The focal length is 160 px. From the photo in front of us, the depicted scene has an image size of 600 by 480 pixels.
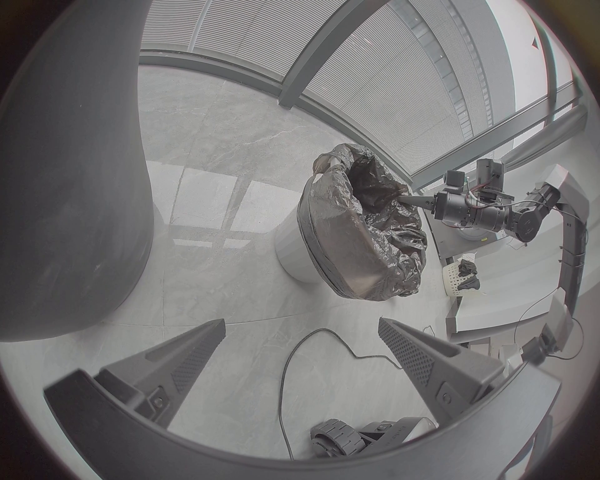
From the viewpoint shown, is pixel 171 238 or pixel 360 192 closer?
pixel 171 238

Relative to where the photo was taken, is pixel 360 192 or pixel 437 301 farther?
pixel 437 301

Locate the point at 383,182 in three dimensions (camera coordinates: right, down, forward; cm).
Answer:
(16.4, -11.4, 28.2)

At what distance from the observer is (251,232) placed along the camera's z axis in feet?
1.159

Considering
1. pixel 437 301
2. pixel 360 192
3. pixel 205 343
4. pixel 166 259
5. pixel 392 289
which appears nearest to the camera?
pixel 205 343

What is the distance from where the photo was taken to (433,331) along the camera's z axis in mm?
763

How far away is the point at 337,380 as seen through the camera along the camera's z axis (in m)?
0.339

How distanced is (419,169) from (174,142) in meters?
1.797

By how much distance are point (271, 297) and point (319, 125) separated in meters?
0.826

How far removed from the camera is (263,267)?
345 mm

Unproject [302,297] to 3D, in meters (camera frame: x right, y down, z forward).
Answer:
(0.006, 0.134, 0.370)

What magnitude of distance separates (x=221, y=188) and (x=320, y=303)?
1.200ft

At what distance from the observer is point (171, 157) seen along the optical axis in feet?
0.947

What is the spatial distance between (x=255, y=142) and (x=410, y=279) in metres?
0.525

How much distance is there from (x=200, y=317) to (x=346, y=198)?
0.301m

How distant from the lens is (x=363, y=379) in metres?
0.381

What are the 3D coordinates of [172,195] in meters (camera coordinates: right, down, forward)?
(-0.263, -0.096, 0.276)

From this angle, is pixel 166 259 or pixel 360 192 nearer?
pixel 166 259

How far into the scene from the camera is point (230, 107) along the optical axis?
434 millimetres

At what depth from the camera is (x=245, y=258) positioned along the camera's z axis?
0.328 m

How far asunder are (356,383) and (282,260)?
1.403 ft

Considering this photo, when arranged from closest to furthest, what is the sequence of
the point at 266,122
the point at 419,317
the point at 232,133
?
the point at 232,133 → the point at 266,122 → the point at 419,317

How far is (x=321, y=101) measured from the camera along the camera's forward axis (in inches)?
27.72
